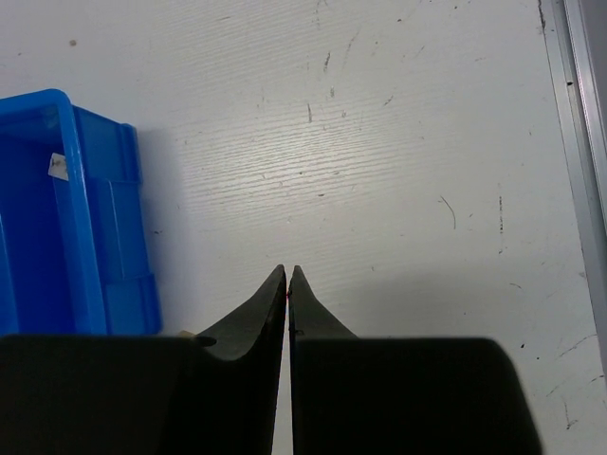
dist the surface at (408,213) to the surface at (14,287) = 31.6 cm
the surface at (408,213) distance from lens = 29.8 cm
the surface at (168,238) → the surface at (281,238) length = 10.2 cm
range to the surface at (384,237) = 30.2 cm
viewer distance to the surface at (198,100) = 32.0 cm
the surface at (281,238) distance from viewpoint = 31.4 cm
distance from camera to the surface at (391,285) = 30.3 cm
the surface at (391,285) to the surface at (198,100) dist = 22.6 cm
